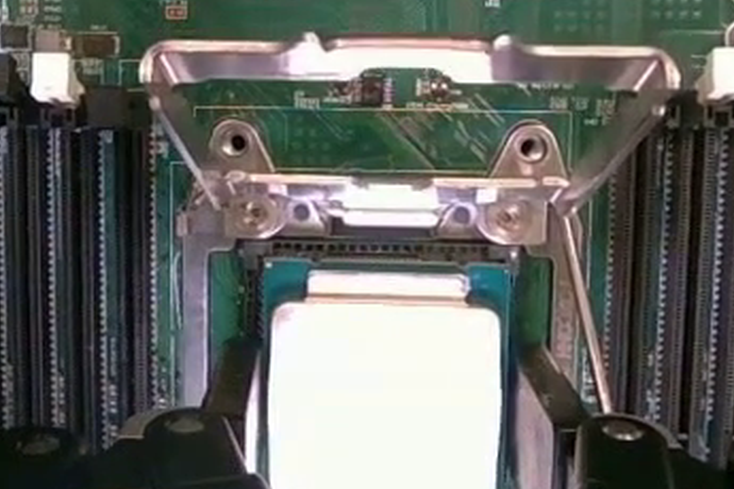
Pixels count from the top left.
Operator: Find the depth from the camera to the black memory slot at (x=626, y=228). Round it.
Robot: Approximately 16 cm
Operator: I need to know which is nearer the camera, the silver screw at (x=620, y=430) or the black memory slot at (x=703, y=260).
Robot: The silver screw
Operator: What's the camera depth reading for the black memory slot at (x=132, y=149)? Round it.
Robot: Approximately 16 cm
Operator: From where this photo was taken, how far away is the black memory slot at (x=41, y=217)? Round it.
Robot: Approximately 16 cm
